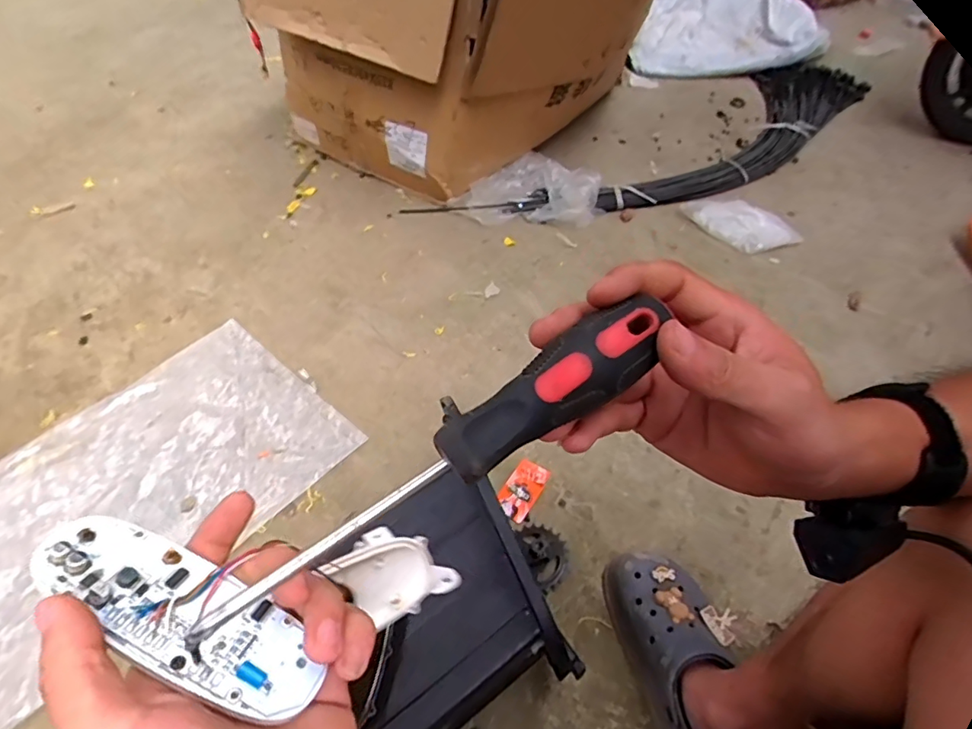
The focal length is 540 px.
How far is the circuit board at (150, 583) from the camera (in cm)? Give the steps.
Edges: (45, 537), (310, 703)
Actual span: about 11.7 cm
Span in the image = sqrt((310 - 45)^2 + (703 - 537)^2) = 313 px
Depth = focal length * actual span / span in the image = 540 * 11.7 / 313 = 20.2 cm
